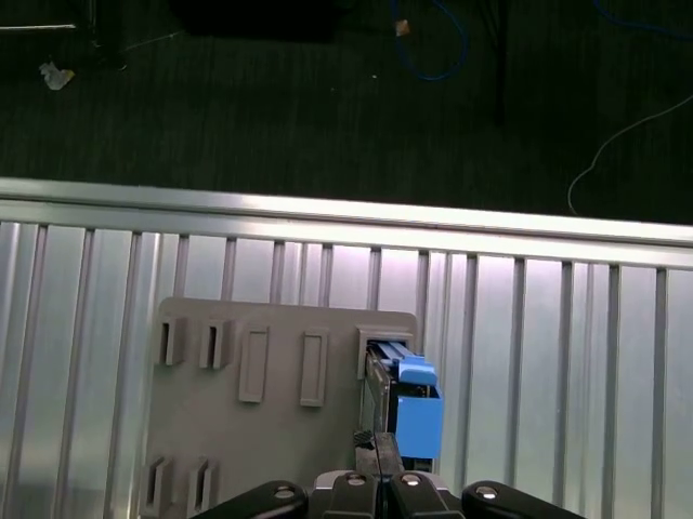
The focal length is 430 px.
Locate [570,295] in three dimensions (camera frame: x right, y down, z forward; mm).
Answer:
(186, 26, 354)

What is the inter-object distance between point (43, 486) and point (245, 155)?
3.262ft

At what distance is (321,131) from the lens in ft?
3.979

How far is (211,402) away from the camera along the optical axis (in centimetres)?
33.7

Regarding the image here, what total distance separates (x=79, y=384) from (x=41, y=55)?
1293mm

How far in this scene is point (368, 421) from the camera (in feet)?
1.054

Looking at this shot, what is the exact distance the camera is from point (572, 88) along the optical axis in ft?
4.089

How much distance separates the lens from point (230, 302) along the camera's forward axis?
0.344 metres

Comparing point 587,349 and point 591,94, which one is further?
point 591,94

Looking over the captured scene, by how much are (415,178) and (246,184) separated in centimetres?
47.5

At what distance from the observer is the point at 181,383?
338 mm

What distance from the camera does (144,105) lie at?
47.60 inches

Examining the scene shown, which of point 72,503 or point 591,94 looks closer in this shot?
point 72,503

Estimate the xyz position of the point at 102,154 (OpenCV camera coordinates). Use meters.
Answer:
(-0.692, -0.314, 1.201)

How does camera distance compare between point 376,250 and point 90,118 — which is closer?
point 376,250

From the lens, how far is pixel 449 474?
34.2cm

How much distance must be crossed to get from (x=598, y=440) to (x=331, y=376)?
224mm

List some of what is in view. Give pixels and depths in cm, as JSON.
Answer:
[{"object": "stand", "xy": [260, 411], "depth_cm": 33.6}, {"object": "disk", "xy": [417, 416], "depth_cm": 19.0}]
